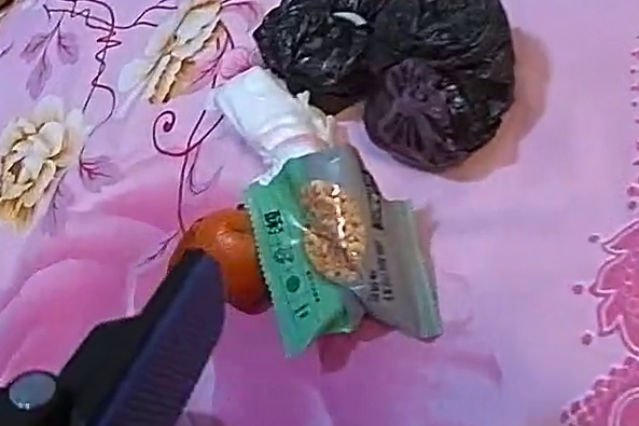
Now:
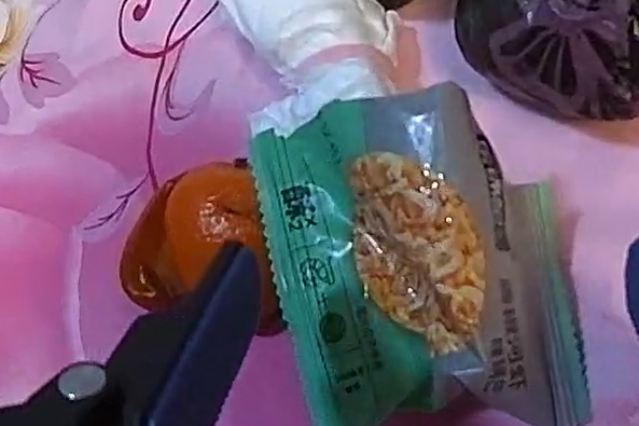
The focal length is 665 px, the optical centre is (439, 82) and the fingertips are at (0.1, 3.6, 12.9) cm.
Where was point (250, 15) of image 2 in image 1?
[242, 122]
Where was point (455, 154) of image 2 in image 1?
[350, 178]
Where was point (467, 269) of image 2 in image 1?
[354, 233]
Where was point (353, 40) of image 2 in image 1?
[304, 132]
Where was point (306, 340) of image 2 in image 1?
[279, 292]
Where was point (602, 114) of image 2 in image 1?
[443, 161]
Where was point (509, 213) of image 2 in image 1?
[383, 212]
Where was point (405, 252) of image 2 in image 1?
[327, 232]
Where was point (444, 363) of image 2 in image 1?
[350, 292]
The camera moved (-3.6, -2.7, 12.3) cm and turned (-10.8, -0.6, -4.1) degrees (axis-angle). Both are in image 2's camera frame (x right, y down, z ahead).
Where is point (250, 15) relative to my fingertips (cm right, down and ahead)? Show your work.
Same point in image 1: (242, 122)
Lens distortion: too large to triangulate
Depth ≈ 18.8 cm
Right of the camera ≈ -5.5 cm
Down from the camera ≈ -1.9 cm
From the fingertips = (right, down, depth) - fingertips = (-5.5, -1.9, 18.8) - (0.1, 3.6, 12.9) = (-5.6, -5.5, 5.9) cm
Between the fingers? no
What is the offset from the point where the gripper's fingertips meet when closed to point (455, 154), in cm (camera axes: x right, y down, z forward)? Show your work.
Same point in image 1: (350, 178)
Lens distortion: small
With the camera's turn undone = (350, 178) rotated by (10.8, 0.6, 4.1) degrees = (356, 46)
Shift in y = 46 - 154 = -108 px
Pixels from centre = 46 - 82 = -36 px
Depth = (focal length · move down - pixels from centre · move ahead) / shift = (665 · (-2.7) - (-36) · 12.3) / (-108) = (-1795.5 - (-442.8)) / (-108) = -1352.7 / (-108) = 12.5 cm
Right of the camera = (x - centre x) · depth / focal length = (455 - 439) · 12.5 / 665 = 0.3 cm
Down from the camera = (y - centre y) · depth / focal length = (154 - 82) · 12.5 / 665 = 1.4 cm
From the fingertips = (right, down, depth) - fingertips = (0.3, 1.4, 12.5) - (0.1, 3.6, 12.9) = (0.2, -2.2, -0.4) cm
Between the fingers? no
